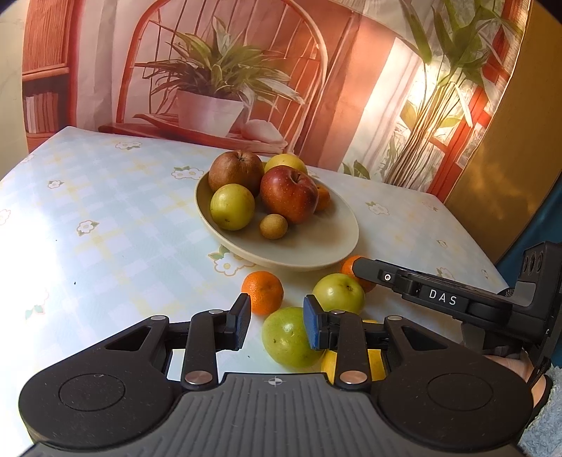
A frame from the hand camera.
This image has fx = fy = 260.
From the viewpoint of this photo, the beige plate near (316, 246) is 29 centimeters away.
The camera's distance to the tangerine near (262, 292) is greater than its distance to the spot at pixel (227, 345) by 10 centimeters.
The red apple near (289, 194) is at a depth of 27 centimeters.
